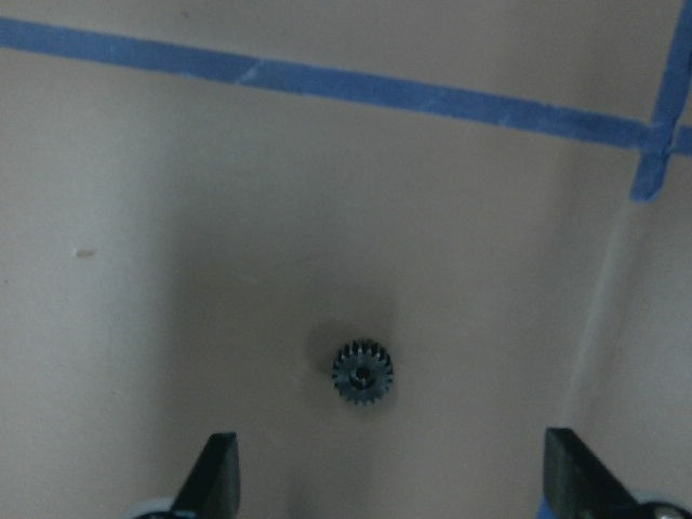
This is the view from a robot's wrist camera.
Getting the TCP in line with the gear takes 0.7 centimetres to the left and 1.5 centimetres up.
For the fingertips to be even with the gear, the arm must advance 2.3 centimetres.
